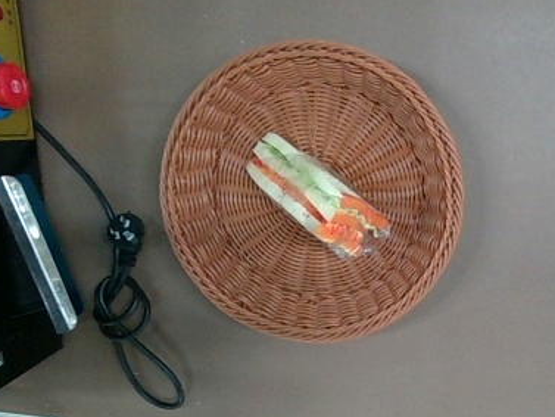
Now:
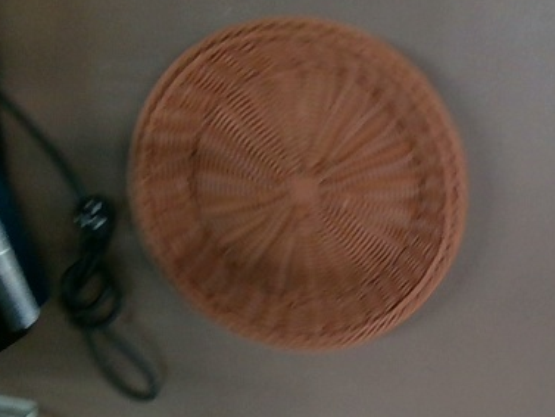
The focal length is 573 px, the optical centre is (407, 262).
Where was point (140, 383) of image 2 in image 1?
[166, 392]
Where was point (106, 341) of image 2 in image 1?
[135, 351]
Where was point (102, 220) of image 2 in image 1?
[132, 235]
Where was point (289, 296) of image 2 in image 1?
[306, 295]
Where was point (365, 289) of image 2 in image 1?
[377, 283]
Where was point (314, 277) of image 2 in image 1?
[329, 276]
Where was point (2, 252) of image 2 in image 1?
[46, 263]
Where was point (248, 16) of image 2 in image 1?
[260, 45]
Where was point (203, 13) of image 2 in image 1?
[221, 44]
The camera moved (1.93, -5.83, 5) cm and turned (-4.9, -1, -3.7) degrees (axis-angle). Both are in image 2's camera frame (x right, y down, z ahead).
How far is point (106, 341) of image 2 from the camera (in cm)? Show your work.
In image 1: (135, 351)
Lens distortion: small
Corrected for the turn = (135, 351) rotated by (4.9, 1, 3.7) degrees = (146, 284)
Shift in y = 284 - 341 = -57 px
Pixels from centre = 284 - 262 = 22 px
Depth = (focal length × move down - pixels from centre × move ahead) / shift = (573 × (-5.83) - 22 × 5) / (-57) = (-3340.59 - 110) / (-57) = -3450.59 / (-57) = 60.5 cm
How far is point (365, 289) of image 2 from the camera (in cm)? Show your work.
In image 1: (377, 283)
Lens distortion: small
Corrected for the turn = (377, 283) rotated by (4.9, 1, 3.7) degrees = (387, 232)
Shift in y = 232 - 289 = -57 px
Pixels from centre = 232 - 262 = -30 px
Depth = (focal length × move down - pixels from centre × move ahead) / shift = (573 × (-5.83) - (-30) × 5) / (-57) = (-3340.59 - (-150)) / (-57) = -3190.59 / (-57) = 56.0 cm
